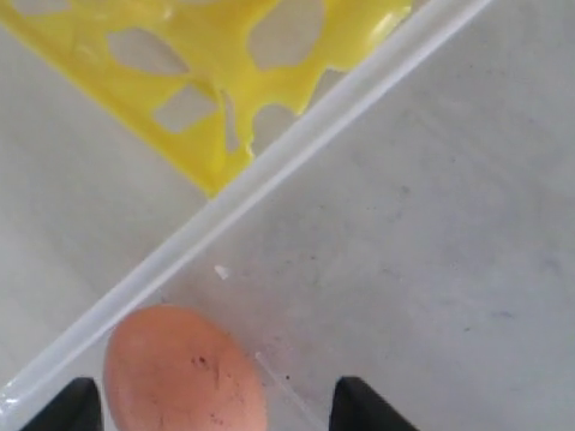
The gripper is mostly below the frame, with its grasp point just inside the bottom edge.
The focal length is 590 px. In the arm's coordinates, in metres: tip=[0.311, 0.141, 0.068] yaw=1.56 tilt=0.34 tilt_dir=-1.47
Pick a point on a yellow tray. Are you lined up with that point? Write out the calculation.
Yellow tray: pixel (208, 72)
Spot straight below the gripper: (290, 280)
Error right in the image ≈ -0.029 m
Error up in the image ≈ 0.061 m
Image right, in the arm's axes = (cos(yaw), sin(yaw)) = (cos(1.56), sin(1.56)) = (0.011, 1.000)
Image up, in the arm's axes = (-sin(yaw), cos(yaw)) = (-1.000, 0.011)
Move = error right × image right + error up × image up = -0.029 × (0.011, 1.000) + 0.061 × (-1.000, 0.011) = (-0.061, -0.028) m
New position = tip + move = (0.311, 0.141) + (-0.061, -0.028) = (0.250, 0.113) m
Length of the move = √((-0.061)² + (-0.028)²) = 0.067 m
Lined up (within 0.02 m)? 0.067 ≥ 0.02, so no
